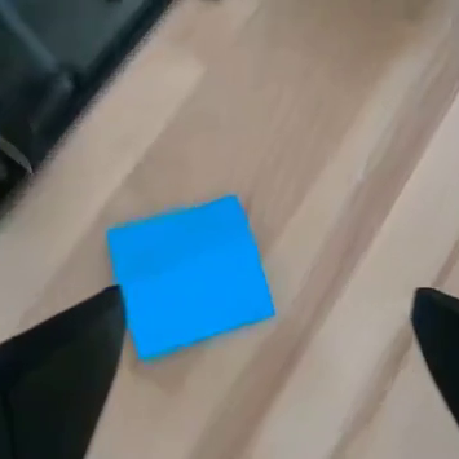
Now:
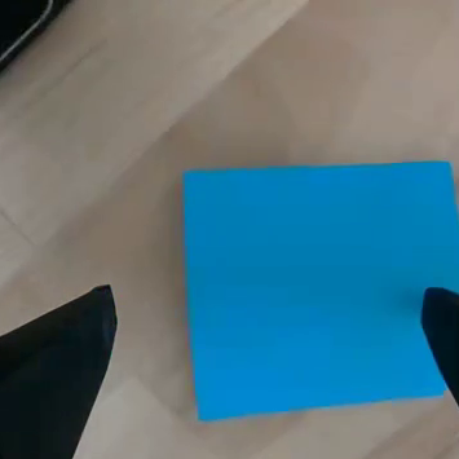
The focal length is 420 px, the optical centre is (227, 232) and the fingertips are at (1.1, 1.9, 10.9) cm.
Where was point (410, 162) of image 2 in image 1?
[217, 199]
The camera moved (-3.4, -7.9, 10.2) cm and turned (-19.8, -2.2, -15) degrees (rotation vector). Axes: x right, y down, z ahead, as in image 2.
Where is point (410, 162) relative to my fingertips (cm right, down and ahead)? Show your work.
Match in image 1: (217, 199)
Lens distortion: small
Corrected for the turn = (217, 199) rotated by (19.8, 2.2, 15) degrees = (263, 45)
Disparity in x = 263 - 410 = -147 px
Pixels from centre = 263 - 227 = 36 px
Depth = (focal length · move right - pixels from centre · move ahead) / disparity = (420 · (-3.4) - 36 · 10.2) / (-147) = (-1428 - 367.2) / (-147) = -1795.2 / (-147) = 12.2 cm
Right of the camera = (x - centre x) · depth / focal length = (410 - 227) · 12.2 / 420 = 5.3 cm
Down from the camera = (y - centre y) · depth / focal length = (162 - 232) · 12.2 / 420 = -2.0 cm
From the fingertips = (right, down, depth) - fingertips = (5.3, -2.0, 12.2) - (1.1, 1.9, 10.9) = (4.2, -3.9, 1.3) cm
Would the fingertips close on that exact spot? no
